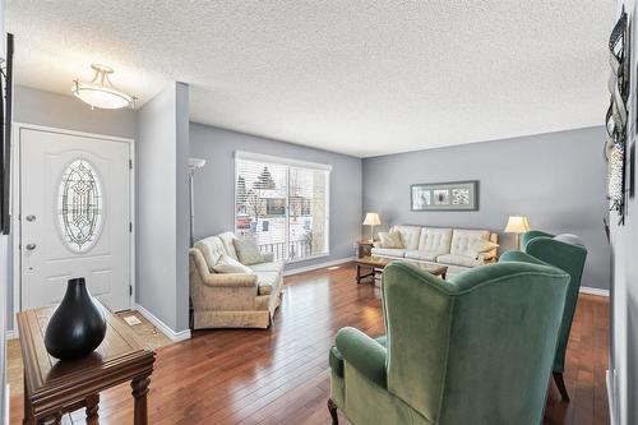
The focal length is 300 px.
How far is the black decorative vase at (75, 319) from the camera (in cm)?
117.4
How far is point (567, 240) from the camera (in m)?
2.013
